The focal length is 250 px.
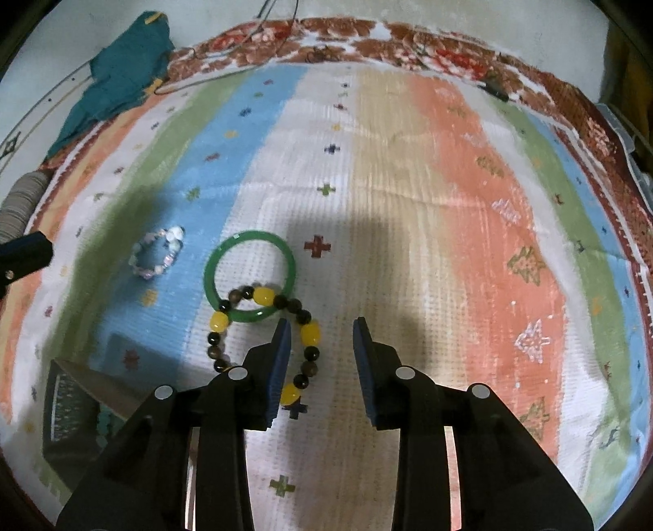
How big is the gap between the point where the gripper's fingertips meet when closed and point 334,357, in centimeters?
3.0

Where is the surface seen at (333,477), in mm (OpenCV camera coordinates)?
(5, 126, 112)

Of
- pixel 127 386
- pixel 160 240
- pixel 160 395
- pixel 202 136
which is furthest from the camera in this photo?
pixel 202 136

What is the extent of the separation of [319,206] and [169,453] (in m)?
0.194

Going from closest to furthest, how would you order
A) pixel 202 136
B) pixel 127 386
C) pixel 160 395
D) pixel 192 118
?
pixel 160 395, pixel 127 386, pixel 202 136, pixel 192 118

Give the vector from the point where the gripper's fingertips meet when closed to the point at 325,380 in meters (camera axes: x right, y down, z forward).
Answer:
(-0.002, 0.033, 0.015)

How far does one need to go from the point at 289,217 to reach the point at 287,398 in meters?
0.138

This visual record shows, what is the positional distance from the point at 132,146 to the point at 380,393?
0.483m

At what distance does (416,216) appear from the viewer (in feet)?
0.648

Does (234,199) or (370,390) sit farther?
(234,199)

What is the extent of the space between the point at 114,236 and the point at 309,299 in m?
0.238

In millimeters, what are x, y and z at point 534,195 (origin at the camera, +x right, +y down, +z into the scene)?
(258, -88, 222)

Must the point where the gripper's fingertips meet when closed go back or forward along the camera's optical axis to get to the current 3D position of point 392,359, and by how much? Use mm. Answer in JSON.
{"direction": "back", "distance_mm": 42}

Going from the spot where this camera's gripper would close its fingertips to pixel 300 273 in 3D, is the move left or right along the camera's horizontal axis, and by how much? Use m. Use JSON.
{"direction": "left", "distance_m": 0.020}

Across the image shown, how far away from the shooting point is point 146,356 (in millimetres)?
152

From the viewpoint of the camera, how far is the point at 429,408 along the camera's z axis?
6.0cm

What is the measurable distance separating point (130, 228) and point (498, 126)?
544 mm

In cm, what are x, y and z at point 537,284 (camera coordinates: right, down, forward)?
(19.2, 1.6, 16.7)

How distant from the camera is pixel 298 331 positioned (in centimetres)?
15.9

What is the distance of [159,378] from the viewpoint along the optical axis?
144 millimetres

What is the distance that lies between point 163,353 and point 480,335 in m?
0.237

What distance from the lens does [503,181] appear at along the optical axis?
22.5cm

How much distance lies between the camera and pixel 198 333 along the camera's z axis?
0.530ft

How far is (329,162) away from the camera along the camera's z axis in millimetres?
232

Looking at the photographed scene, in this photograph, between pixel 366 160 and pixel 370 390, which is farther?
pixel 366 160

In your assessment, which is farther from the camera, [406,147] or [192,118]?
[192,118]

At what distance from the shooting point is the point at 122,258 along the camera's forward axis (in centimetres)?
19.4
